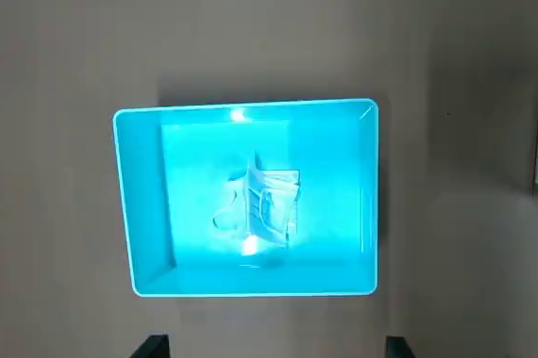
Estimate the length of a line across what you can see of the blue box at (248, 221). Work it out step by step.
Actual size: about 24.7 cm
Endpoints: (245, 103), (250, 295)
Size in the image = sqrt((250 - 245)^2 + (295 - 103)^2) = 192 px
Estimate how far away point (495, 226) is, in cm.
54.3
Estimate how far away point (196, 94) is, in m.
0.529
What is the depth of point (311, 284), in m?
0.496
